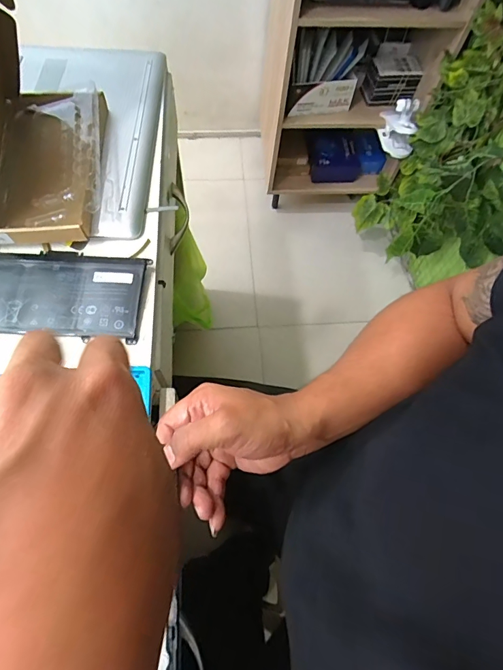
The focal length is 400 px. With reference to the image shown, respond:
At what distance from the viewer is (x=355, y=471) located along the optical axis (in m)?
0.332

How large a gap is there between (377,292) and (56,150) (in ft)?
3.450

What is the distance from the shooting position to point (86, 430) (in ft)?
0.392

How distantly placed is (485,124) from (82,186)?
0.865 meters

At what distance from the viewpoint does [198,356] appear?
1148mm

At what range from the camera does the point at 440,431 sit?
26.3cm

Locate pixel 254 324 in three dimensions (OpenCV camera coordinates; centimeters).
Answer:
(0.8, -4.0, 121.2)

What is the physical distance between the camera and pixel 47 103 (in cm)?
49.7

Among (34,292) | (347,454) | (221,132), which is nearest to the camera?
(347,454)

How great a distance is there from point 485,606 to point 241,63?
1.512m

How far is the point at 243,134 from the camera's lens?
155.5cm

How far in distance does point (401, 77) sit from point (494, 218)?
0.476 m

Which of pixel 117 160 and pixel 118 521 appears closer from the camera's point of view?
pixel 118 521

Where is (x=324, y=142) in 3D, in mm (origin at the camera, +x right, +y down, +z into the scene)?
(229, -616, 1220)

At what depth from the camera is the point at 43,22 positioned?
4.170 feet

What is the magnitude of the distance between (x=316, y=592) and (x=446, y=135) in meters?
0.950

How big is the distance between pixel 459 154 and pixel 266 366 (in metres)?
0.727

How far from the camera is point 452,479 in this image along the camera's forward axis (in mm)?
243

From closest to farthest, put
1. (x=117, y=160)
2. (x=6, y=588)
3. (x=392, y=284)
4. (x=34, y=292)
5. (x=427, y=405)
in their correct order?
(x=6, y=588) → (x=427, y=405) → (x=34, y=292) → (x=117, y=160) → (x=392, y=284)

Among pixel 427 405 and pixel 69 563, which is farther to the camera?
pixel 427 405

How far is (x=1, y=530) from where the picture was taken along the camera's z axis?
9.6cm

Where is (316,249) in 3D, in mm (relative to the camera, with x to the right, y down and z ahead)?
(218, -299, 1341)

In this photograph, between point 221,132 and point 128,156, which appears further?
point 221,132
